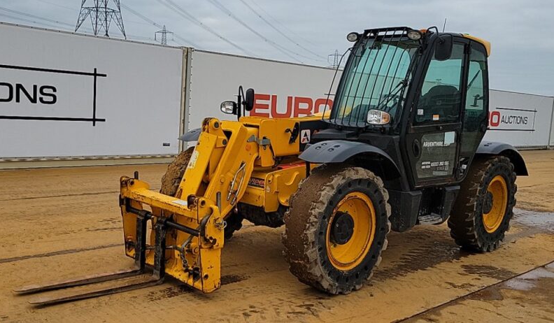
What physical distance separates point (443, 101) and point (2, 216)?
17.5ft

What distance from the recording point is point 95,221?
6712 mm

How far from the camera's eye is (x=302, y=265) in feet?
13.8

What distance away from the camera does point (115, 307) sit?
3.98 meters

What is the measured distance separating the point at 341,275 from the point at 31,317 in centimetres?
234

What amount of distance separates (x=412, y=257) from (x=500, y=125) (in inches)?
669

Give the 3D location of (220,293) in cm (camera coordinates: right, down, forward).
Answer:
(-46, 108, 440)

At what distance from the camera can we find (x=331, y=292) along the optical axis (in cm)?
438

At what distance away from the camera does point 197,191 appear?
180 inches

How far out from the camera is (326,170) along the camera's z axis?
4.51 m

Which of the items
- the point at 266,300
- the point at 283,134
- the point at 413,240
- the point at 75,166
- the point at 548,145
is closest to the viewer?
the point at 266,300

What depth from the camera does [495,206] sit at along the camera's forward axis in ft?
20.9

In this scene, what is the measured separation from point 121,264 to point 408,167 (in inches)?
111

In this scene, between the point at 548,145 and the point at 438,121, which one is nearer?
the point at 438,121

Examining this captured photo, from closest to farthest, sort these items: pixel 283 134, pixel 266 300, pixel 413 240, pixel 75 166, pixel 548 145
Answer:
1. pixel 266 300
2. pixel 283 134
3. pixel 413 240
4. pixel 75 166
5. pixel 548 145

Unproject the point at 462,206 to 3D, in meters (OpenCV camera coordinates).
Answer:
(2.00, 0.49, 5.83)

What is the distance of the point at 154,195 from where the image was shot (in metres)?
4.51

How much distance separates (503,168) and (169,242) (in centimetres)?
388

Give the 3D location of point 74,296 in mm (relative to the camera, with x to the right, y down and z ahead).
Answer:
(-1523, 1018, 4072)

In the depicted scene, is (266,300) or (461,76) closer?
(266,300)

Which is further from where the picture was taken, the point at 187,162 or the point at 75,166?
the point at 75,166

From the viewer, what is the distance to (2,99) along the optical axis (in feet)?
32.4

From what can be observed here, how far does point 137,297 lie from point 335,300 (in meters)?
1.56
